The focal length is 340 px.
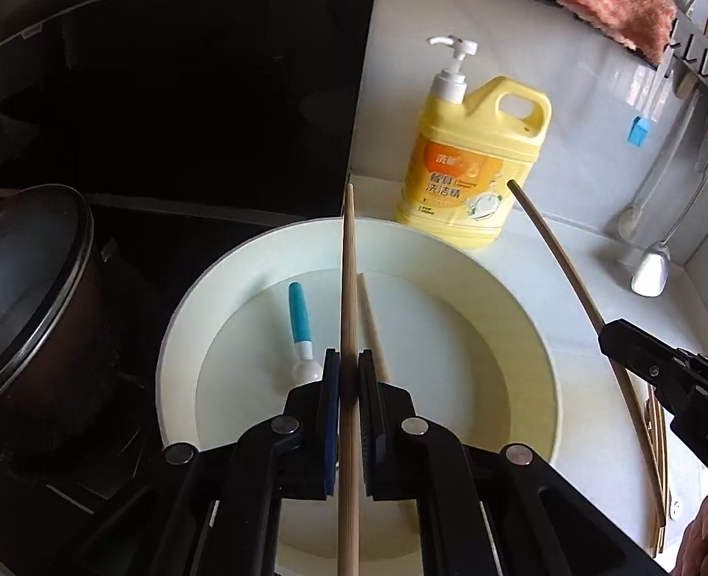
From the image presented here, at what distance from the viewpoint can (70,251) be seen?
13.5 cm

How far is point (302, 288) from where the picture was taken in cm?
31.1

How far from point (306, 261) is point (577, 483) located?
0.340m

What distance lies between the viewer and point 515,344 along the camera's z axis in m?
0.270

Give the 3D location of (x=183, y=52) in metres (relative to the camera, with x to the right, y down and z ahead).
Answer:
(-0.169, -0.232, 0.243)

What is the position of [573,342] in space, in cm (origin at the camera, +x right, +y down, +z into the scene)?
(26.0, 6.7, 33.7)

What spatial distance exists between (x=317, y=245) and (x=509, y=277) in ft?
0.825

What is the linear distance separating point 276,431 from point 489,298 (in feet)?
0.852

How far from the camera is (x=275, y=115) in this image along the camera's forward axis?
30.1 centimetres

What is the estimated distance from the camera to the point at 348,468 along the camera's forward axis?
0.341 ft

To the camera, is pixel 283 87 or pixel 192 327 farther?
pixel 283 87

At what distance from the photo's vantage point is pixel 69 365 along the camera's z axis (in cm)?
13.3

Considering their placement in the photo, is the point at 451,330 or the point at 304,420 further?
the point at 451,330

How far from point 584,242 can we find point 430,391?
0.405 m

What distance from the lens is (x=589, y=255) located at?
469 mm

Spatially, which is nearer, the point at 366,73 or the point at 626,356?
the point at 626,356

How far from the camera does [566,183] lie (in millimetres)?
406

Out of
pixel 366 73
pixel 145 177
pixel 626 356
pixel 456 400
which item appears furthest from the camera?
pixel 145 177

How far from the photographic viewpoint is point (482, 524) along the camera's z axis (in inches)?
1.77

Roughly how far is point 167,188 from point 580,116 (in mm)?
548

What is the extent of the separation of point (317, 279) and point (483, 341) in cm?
16.9

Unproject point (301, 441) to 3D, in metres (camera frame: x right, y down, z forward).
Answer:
(-0.012, 0.037, 0.074)

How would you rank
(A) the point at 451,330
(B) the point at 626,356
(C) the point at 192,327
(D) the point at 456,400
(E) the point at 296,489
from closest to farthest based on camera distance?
(E) the point at 296,489 < (B) the point at 626,356 < (C) the point at 192,327 < (D) the point at 456,400 < (A) the point at 451,330
